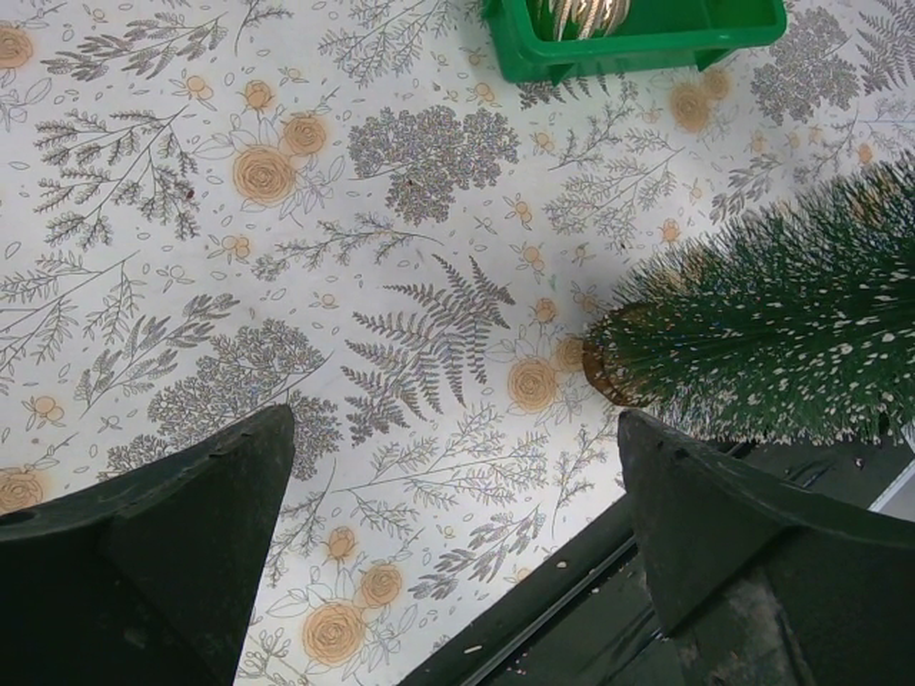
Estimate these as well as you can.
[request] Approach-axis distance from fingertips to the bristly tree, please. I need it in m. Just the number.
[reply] 0.080
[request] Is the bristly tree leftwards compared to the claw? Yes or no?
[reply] No.
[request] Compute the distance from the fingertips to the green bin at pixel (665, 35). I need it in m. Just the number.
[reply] 0.392
